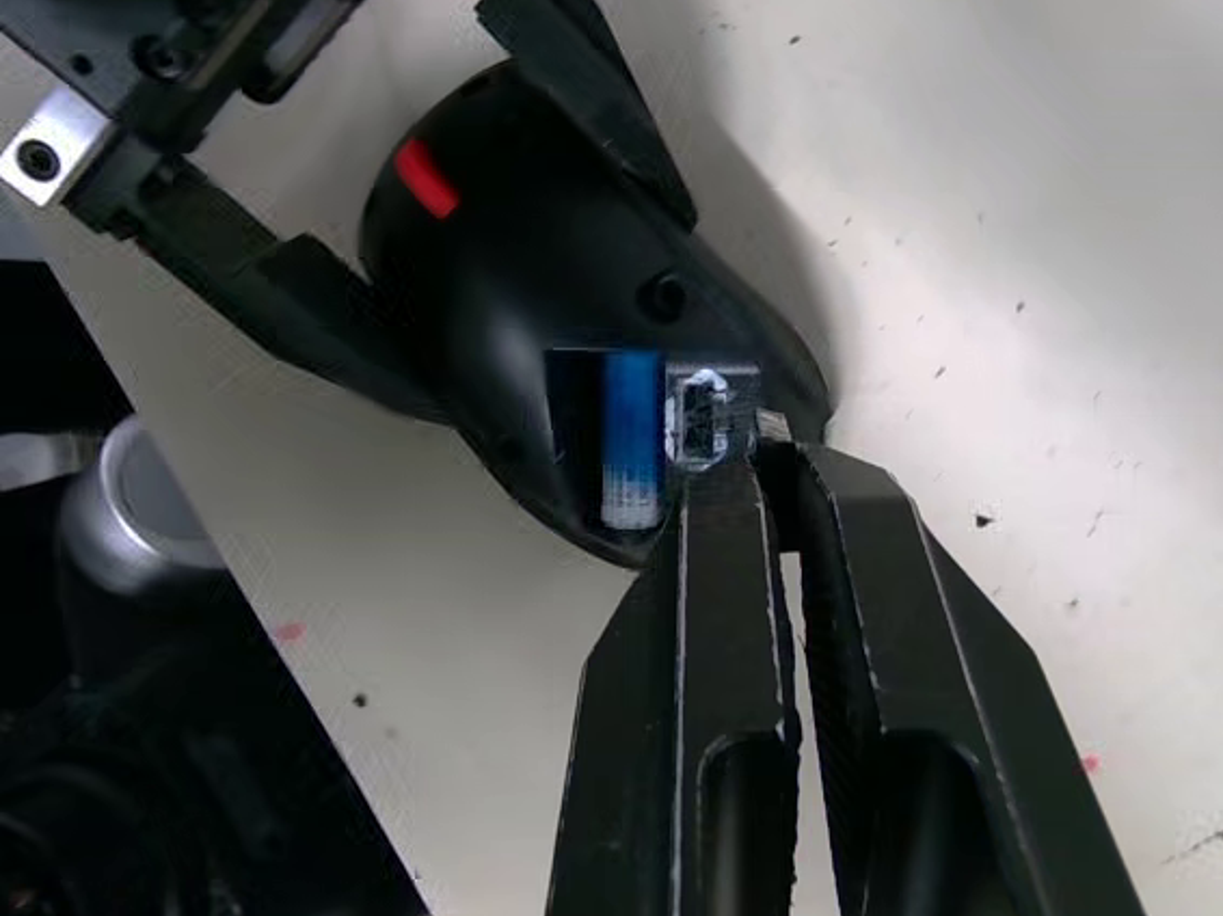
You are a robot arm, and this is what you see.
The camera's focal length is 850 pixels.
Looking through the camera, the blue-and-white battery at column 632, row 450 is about 150 mm away.
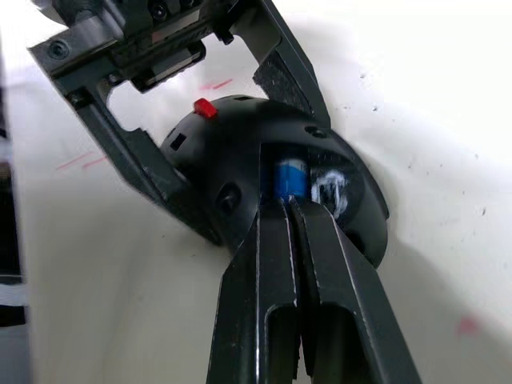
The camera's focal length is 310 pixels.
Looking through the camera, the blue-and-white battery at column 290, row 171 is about 106 mm away.
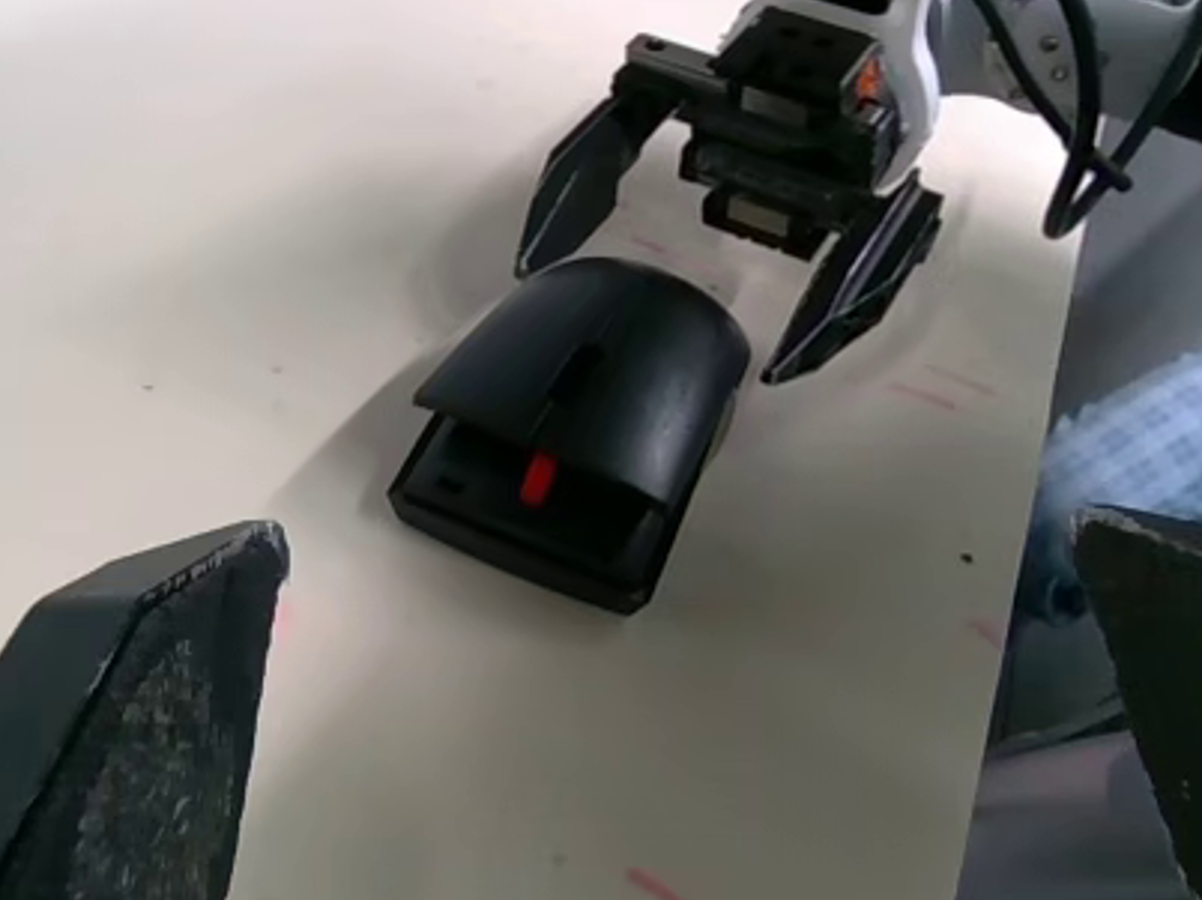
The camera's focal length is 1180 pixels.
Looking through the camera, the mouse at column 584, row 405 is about 242 mm away.
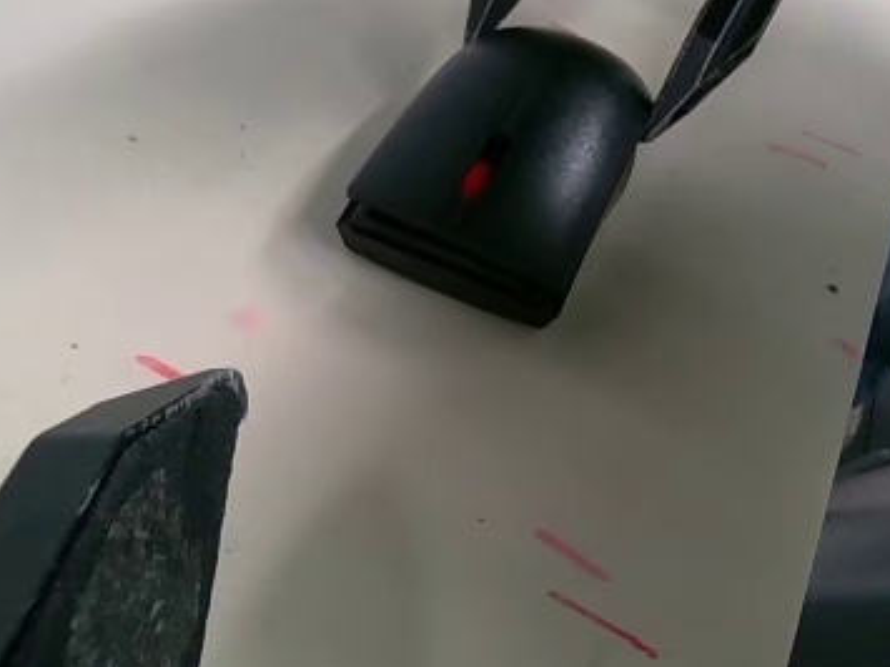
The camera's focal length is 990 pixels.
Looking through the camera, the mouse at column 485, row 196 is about 230 mm away.
